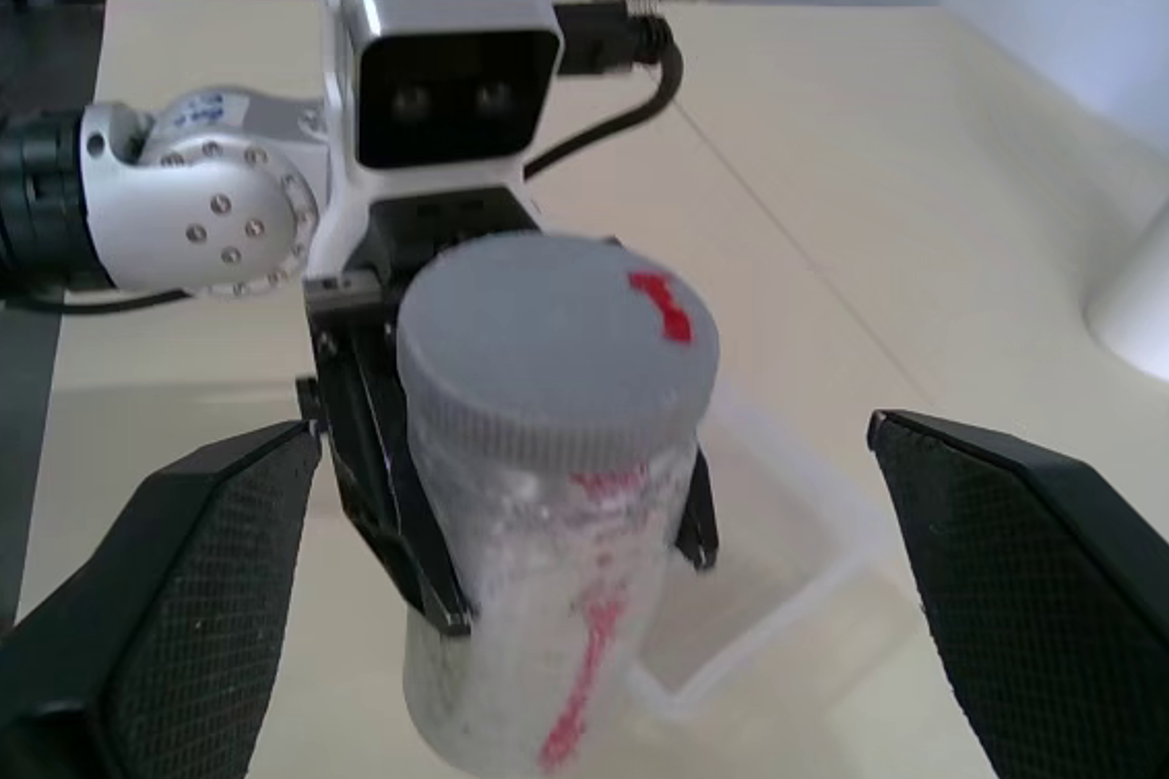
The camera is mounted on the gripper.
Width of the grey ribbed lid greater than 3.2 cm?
yes
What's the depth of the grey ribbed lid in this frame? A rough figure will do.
It's roughly 11 cm from the lens.
